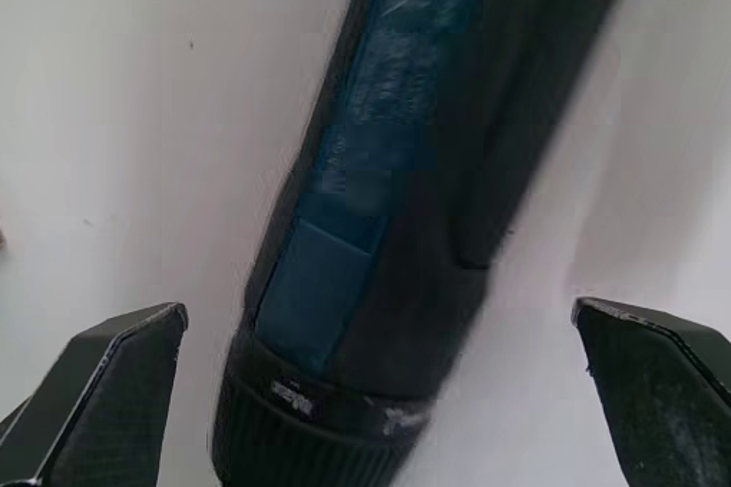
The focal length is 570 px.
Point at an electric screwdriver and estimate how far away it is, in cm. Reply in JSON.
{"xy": [467, 35], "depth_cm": 7.7}
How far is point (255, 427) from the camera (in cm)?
10.1
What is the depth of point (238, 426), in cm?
10.3
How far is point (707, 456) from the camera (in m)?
0.067
